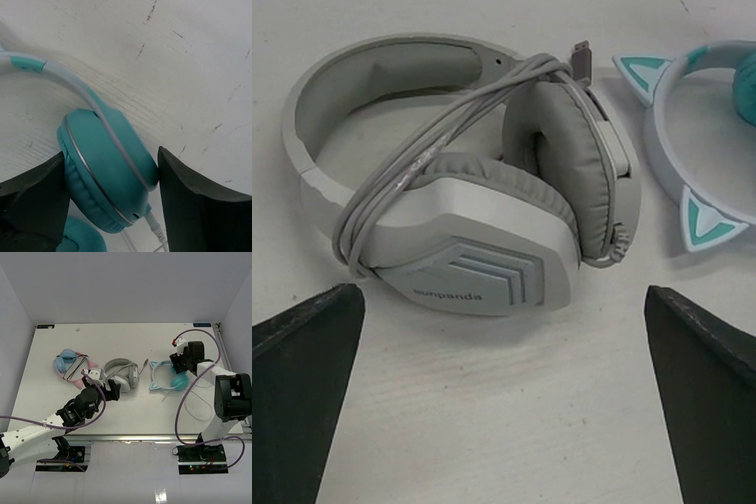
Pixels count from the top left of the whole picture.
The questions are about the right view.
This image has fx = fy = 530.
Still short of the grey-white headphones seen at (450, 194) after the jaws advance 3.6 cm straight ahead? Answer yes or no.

yes

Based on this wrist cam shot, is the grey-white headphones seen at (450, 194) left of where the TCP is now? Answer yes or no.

yes

